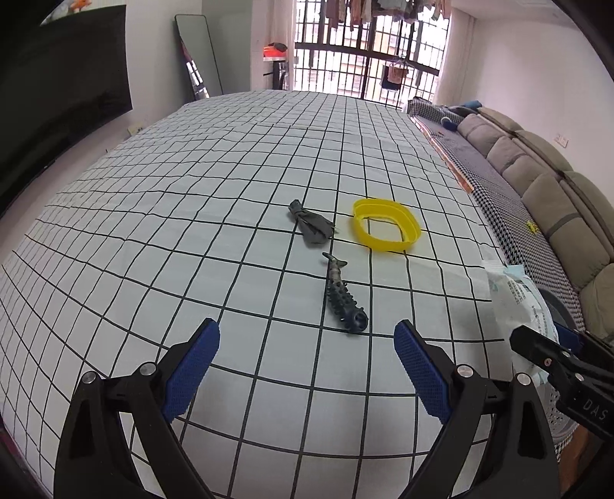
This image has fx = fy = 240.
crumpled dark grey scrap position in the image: <313, 227>
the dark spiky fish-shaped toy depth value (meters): 0.18
